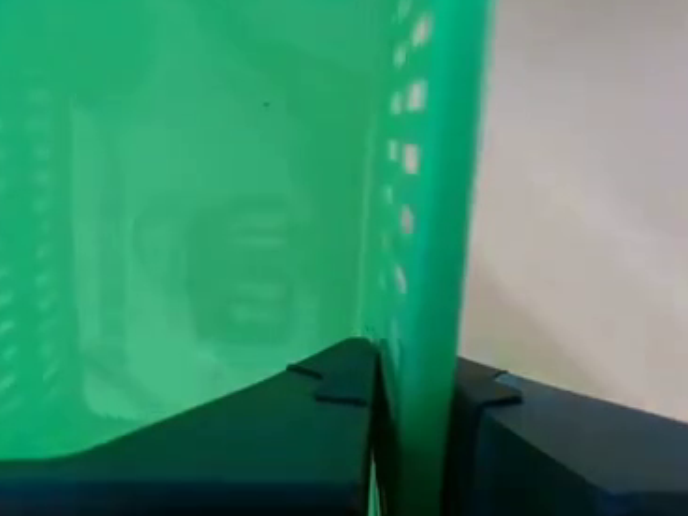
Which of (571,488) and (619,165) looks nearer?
(571,488)

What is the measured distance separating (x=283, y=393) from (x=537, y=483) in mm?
29

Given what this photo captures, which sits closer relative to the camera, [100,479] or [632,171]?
[100,479]

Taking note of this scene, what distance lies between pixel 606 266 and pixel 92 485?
25.9 centimetres

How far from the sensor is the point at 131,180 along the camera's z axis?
168mm

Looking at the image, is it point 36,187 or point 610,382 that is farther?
point 610,382

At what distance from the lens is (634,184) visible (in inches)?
9.36

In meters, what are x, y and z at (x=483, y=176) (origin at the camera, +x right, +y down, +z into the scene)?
(0.060, -0.035, 0.265)

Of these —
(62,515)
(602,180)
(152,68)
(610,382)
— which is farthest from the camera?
(610,382)

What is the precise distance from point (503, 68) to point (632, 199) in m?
0.072

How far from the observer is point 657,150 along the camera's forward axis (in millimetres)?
227

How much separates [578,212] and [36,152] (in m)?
0.204

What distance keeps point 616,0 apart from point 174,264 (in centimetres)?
17.0

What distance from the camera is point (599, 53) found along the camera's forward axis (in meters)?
0.218

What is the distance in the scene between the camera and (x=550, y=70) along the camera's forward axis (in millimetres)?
229

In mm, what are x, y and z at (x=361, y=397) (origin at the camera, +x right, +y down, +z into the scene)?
(2, 15, 67)

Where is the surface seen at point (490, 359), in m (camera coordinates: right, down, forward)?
(0.076, 0.053, 0.319)

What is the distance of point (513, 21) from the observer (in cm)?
22.5

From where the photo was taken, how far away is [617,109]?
0.739 ft

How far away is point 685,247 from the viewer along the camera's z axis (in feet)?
0.794

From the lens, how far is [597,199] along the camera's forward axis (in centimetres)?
24.7

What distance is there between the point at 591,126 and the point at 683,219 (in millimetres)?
51

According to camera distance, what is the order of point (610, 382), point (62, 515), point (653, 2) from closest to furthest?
point (62, 515) < point (653, 2) < point (610, 382)
